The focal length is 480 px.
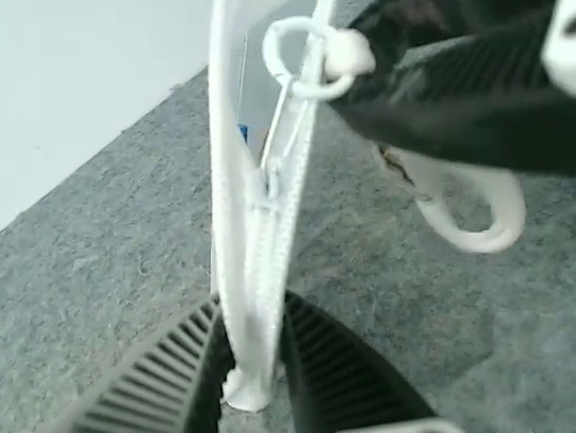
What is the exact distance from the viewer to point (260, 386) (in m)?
0.117

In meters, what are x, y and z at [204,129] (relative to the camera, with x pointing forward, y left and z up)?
(0.362, 0.063, 0.065)

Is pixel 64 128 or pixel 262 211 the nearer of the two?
pixel 262 211

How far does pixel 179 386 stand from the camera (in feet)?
0.290

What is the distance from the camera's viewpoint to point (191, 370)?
0.304 feet

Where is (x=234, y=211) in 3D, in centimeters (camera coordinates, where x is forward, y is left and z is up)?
(11.2, 1.2, 0.1)

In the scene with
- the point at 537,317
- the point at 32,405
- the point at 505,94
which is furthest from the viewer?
the point at 32,405

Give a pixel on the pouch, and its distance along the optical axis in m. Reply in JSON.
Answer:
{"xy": [225, 161], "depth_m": 0.111}

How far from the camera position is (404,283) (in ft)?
0.813

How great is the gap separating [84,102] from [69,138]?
3.4 cm

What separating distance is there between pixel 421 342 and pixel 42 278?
26.3 centimetres

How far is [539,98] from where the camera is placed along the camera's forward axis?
8.2cm

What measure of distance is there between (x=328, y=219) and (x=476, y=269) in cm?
8.6

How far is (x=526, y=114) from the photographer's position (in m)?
0.085

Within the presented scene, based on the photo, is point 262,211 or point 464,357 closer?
point 262,211

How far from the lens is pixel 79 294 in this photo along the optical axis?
32.1 cm

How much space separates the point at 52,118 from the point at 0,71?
0.056 meters

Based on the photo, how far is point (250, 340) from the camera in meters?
0.113
